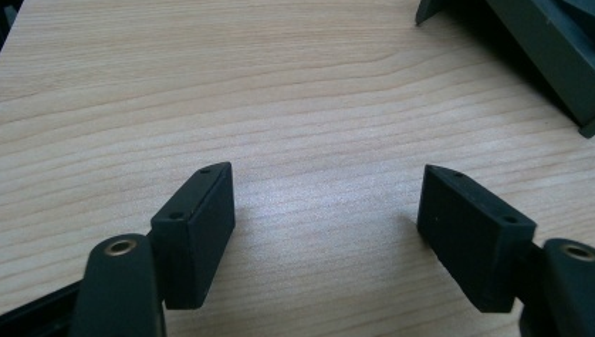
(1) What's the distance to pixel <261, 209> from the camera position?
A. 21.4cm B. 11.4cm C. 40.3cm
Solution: B
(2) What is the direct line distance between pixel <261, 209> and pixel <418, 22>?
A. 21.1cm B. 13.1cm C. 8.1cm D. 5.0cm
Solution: B
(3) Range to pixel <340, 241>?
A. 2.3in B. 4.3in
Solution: B
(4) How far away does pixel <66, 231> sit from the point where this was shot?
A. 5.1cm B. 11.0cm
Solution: B
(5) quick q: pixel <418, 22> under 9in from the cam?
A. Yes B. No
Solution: A
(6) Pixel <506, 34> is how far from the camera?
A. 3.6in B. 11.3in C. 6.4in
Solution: C
